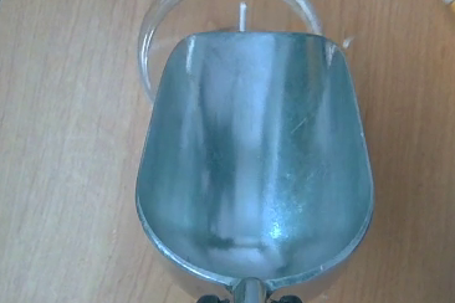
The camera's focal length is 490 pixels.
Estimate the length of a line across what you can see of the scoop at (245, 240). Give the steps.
Actual span ≈ 4.7 cm
Edges: (152, 240), (361, 240)
Apparent span = 361 - 152 = 209 px
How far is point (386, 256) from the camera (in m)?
0.25
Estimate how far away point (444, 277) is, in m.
0.25
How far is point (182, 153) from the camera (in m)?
0.13
